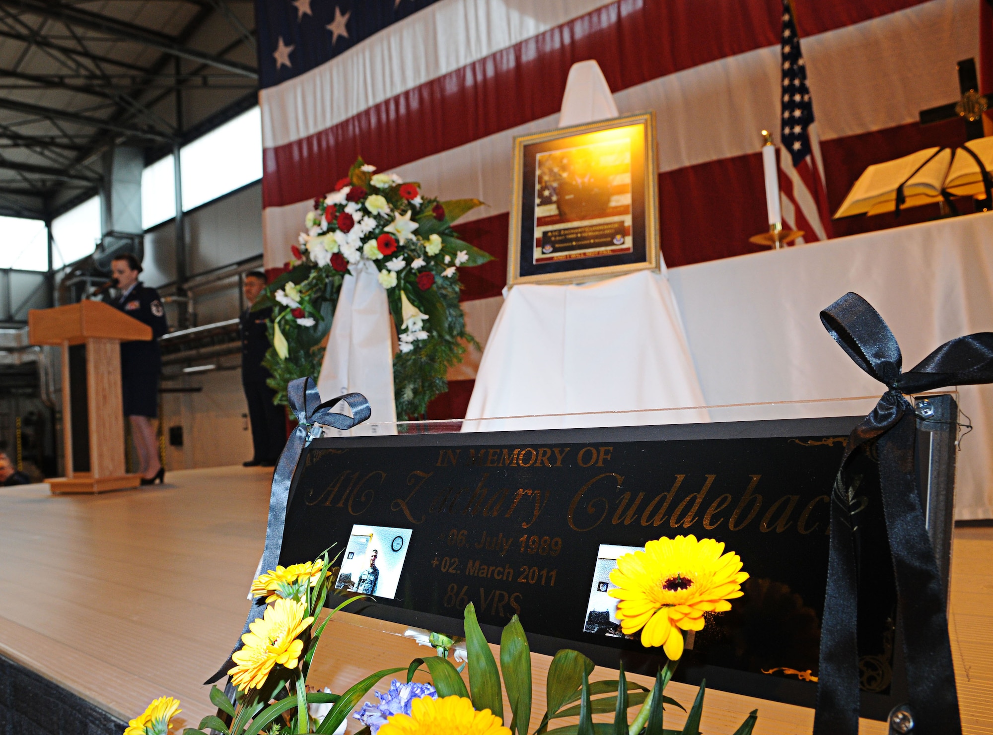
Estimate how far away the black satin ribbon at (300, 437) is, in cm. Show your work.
Edge pixels: (306, 377), (221, 678)
True size ≈ 30.5 cm
Size in the image = √((306 - 221)² + (678 - 377)²) = 313 px
Focal length ≈ 680 px
Depth = focal length × true size / size in the image = 680 × 30.5 / 313 = 66.3 cm
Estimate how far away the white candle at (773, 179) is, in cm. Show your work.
Edge pixels: (768, 132), (777, 228)
True size ≈ 25.1 cm
Size in the image = √((777 - 768)² + (228 - 132)²) = 96 px
Depth = focal length × true size / size in the image = 680 × 25.1 / 96 = 177.8 cm
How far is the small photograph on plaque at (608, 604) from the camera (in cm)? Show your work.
Edge pixels: (618, 545), (607, 636)
True size ≈ 6.1 cm
Size in the image = √((618 - 607)² + (636 - 545)²) = 92 px
Depth = focal length × true size / size in the image = 680 × 6.1 / 92 = 45.1 cm
